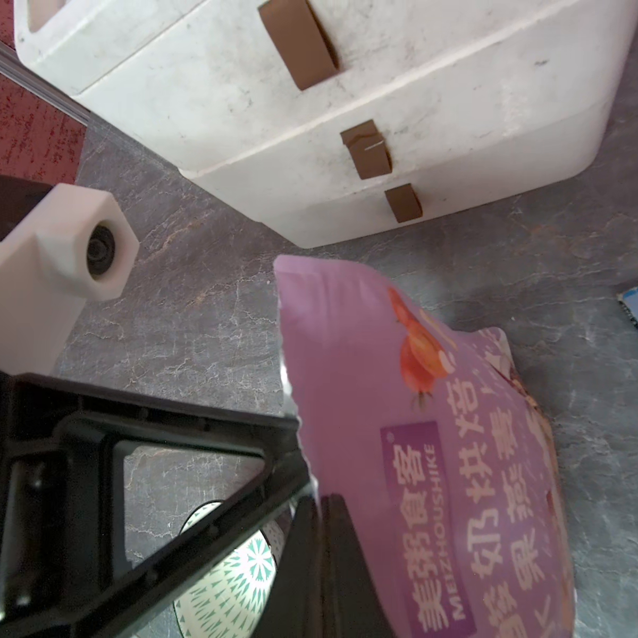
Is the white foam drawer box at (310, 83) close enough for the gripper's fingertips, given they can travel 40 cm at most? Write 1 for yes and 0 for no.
1

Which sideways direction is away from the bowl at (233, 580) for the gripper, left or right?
right

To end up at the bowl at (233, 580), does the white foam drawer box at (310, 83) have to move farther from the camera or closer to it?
farther

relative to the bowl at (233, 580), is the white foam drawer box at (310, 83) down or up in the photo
up

